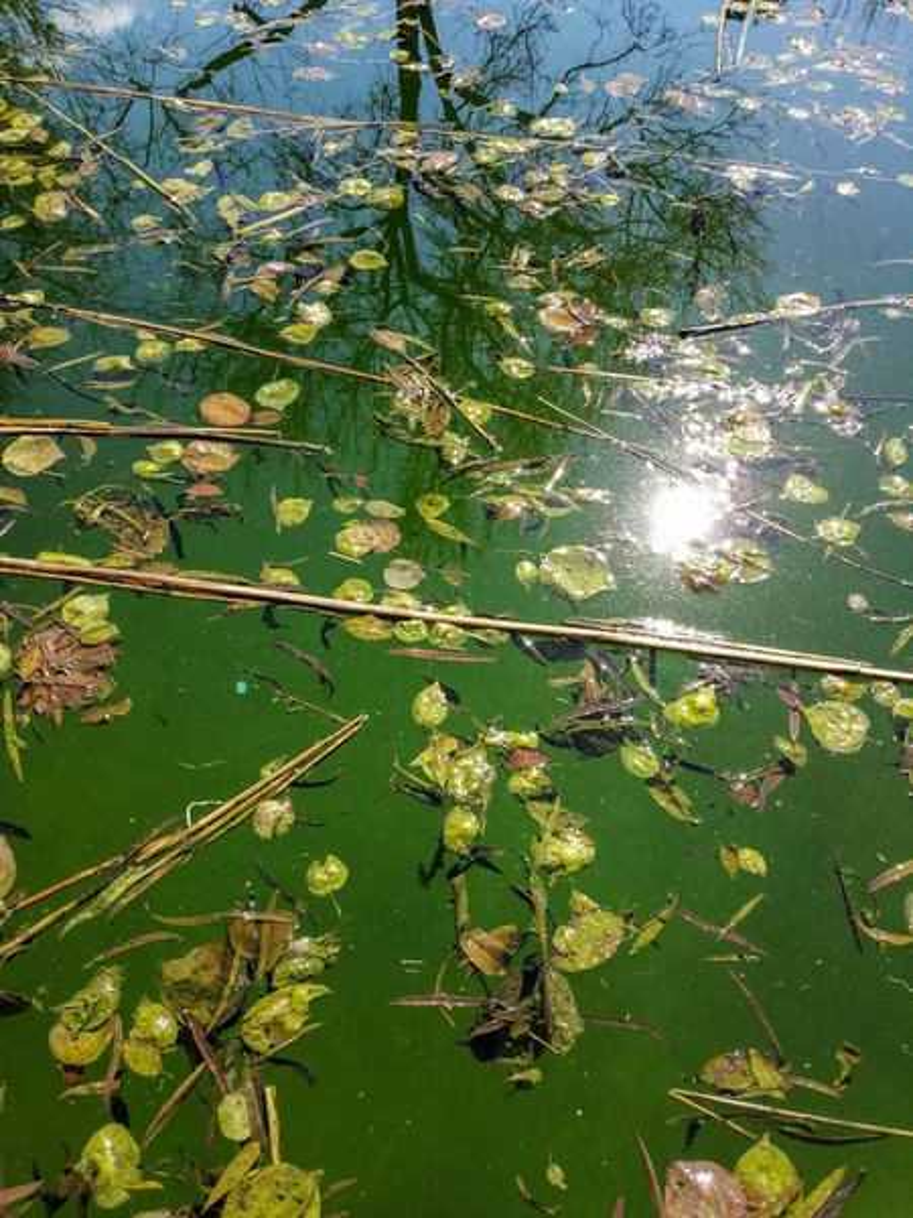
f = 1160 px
> Which is at less depth: the brown decaying leaf near <61, 672> or the bright green lily-like leaf near <278, 1018>?
The bright green lily-like leaf
> Guess how far the floating green leaf near <112, 1166> is from the lens.
66.9 centimetres
> What depth would a depth sensor at the camera report for the thin stick near <112, 153>?
140.0 centimetres
> When you look at this photo, can you tell me which of the two, the spot at <784, 681> or the spot at <638, 118>, is positioned farther away from the camera that took it?
The spot at <638, 118>
> I'd like the distance from the camera to the spot at <287, 835>.
80.3 centimetres
> How far from the camera would you say the spot at <759, 587> is?
95.9 centimetres
